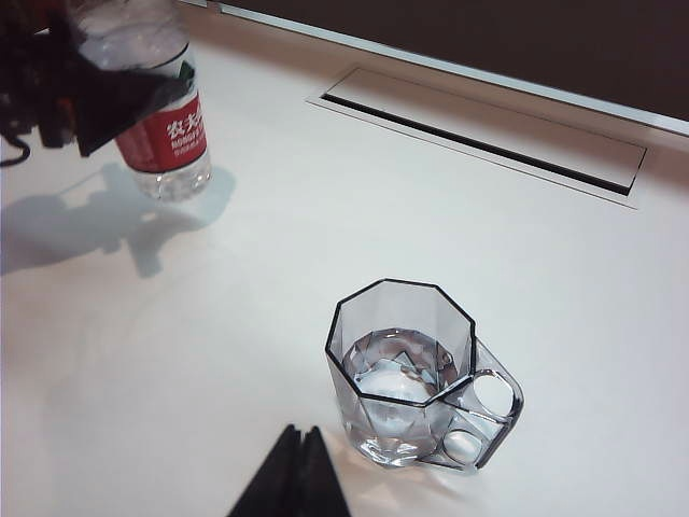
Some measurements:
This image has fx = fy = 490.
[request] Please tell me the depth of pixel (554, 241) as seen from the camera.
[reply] 44.9 centimeters
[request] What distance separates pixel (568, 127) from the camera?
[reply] 57.1 centimeters
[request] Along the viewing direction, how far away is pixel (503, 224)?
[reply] 46.5 centimeters
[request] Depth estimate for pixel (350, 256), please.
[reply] 44.2 centimeters
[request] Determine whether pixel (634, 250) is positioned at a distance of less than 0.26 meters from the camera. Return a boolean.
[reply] False
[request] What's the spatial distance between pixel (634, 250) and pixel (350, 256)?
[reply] 25.3 centimeters
